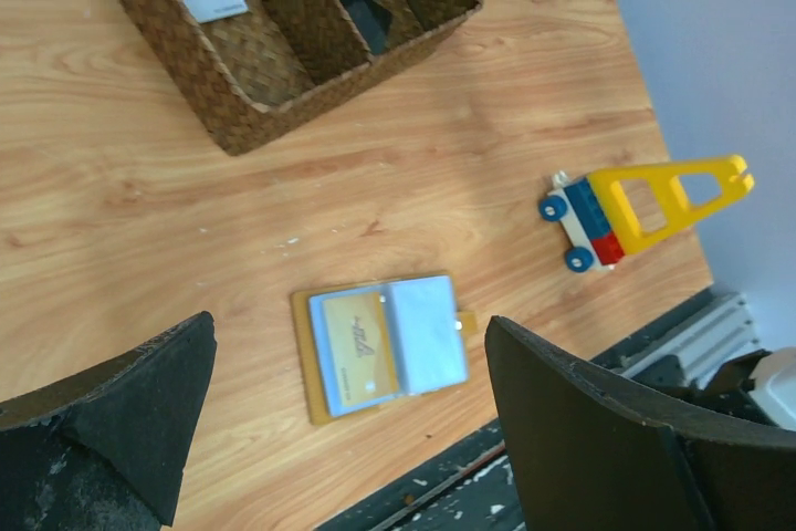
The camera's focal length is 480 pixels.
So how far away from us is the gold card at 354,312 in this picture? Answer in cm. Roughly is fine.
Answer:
That's 39 cm.
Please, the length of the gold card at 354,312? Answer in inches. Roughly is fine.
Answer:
Estimated 3 in.
